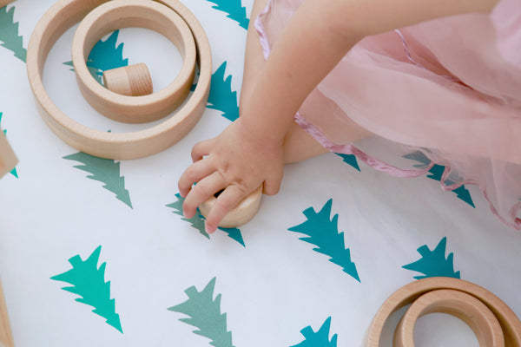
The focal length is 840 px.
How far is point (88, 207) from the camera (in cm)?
78.8
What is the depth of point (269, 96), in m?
0.720
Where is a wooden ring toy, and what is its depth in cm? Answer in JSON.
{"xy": [237, 212], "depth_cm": 77.7}
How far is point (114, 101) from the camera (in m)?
0.786
